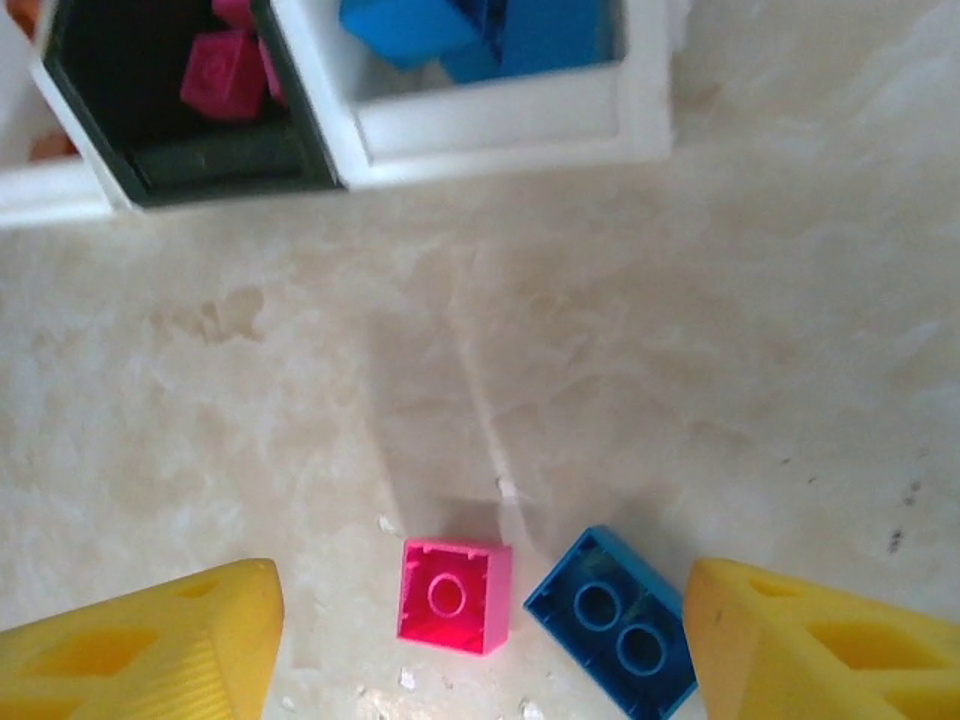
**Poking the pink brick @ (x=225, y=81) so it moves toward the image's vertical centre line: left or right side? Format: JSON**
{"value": "left"}

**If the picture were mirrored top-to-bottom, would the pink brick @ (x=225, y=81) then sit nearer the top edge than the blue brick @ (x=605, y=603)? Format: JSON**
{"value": "no"}

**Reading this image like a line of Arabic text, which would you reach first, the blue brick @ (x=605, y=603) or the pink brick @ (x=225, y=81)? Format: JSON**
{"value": "the blue brick"}

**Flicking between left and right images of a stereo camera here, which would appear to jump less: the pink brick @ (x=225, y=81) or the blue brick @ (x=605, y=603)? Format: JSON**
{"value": "the pink brick"}

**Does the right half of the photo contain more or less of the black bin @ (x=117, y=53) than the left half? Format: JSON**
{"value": "less"}

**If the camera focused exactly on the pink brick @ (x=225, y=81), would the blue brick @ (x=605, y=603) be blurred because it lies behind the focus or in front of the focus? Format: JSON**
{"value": "in front of the focus"}

